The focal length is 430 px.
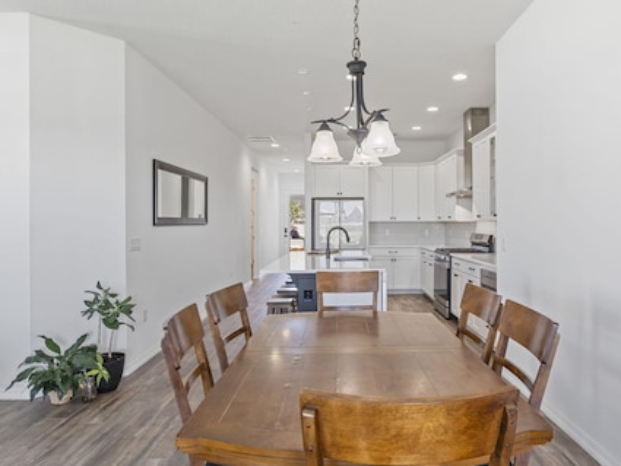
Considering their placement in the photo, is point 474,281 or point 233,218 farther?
point 233,218

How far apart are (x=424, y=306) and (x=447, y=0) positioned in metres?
4.48

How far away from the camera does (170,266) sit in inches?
184

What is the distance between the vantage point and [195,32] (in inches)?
136

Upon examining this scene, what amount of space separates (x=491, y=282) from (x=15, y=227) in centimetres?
382

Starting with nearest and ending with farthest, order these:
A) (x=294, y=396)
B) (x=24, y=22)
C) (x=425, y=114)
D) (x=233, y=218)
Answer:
(x=294, y=396) < (x=24, y=22) < (x=425, y=114) < (x=233, y=218)

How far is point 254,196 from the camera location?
385 inches

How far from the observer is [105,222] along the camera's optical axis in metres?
3.61

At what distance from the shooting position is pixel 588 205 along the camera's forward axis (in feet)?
7.25

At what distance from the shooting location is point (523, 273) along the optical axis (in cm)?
298

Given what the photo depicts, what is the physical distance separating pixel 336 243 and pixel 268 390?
629 cm

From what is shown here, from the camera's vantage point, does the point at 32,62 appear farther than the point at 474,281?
No

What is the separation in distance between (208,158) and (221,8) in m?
3.07

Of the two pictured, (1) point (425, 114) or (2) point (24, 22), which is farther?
(1) point (425, 114)

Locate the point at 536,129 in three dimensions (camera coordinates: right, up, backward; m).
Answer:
(1.54, 0.70, -2.76)

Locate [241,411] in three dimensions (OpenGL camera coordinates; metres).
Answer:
(-0.18, -0.48, -1.19)

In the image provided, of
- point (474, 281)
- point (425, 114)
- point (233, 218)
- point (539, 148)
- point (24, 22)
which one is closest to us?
point (539, 148)

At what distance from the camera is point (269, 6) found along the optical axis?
9.78 feet

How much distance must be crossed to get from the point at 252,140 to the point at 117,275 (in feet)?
15.8

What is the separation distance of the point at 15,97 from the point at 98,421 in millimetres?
2372

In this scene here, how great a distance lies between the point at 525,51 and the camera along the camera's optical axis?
291 cm

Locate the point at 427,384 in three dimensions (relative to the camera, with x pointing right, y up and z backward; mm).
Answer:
(373, -479, -1334)

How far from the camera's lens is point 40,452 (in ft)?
8.45
